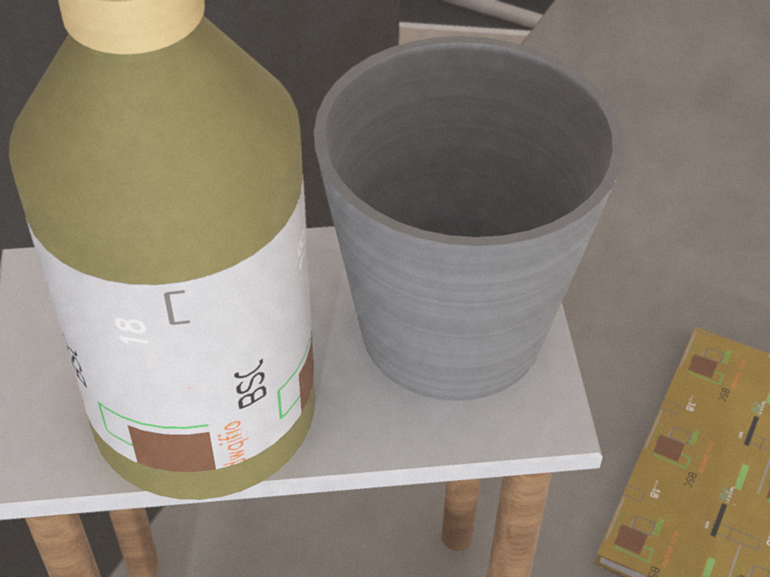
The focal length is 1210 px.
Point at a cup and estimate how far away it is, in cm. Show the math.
Position in the image: (463, 175)
Edges: (372, 359), (512, 43)
Span in the image = √((512 − 372)² + (359 − 43)²) = 346 px
True span ≈ 10.4 cm
Distance = focal length × true span / span in the image = 1210 × 10.4 / 346 = 36.4 cm
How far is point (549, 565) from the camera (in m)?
0.56
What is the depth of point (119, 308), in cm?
28.3
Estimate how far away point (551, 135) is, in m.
0.36
